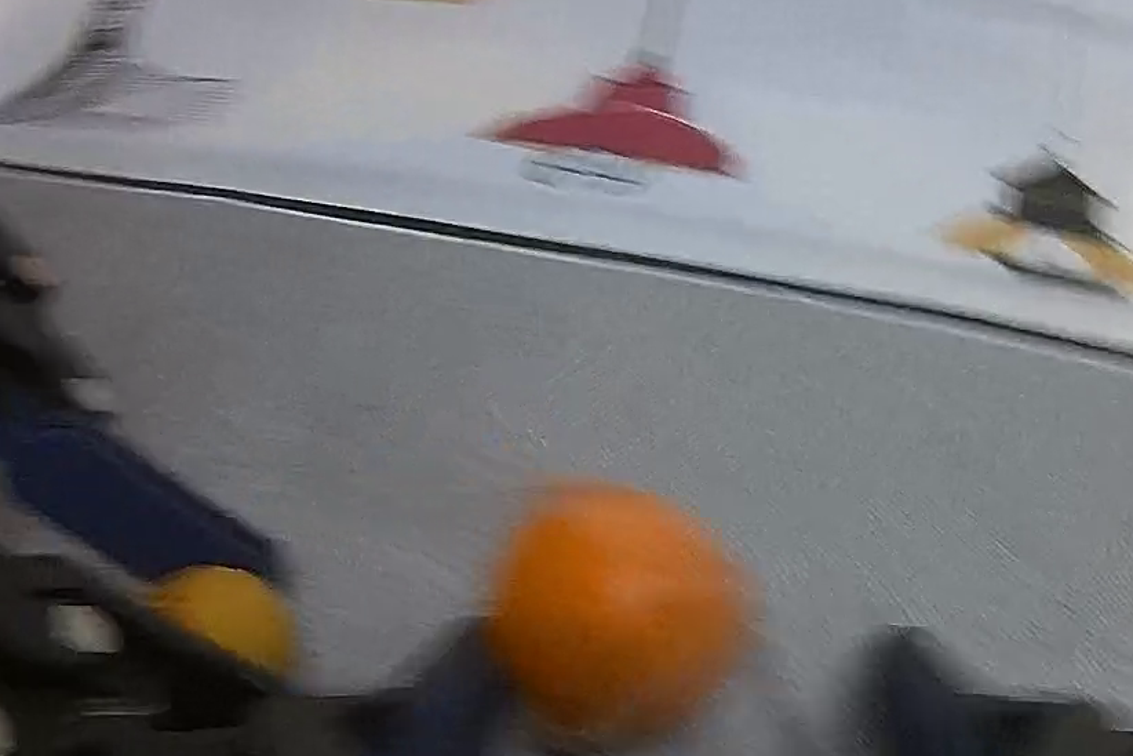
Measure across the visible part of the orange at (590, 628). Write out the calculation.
Physical span ≈ 3.3 cm
Endpoints: (523, 696), (698, 522)
Span in pixels = √((698 - 523)² + (696 - 522)²) = 247 px
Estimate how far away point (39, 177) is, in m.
0.306
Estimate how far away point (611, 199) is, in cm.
28.6
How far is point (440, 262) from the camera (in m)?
0.262
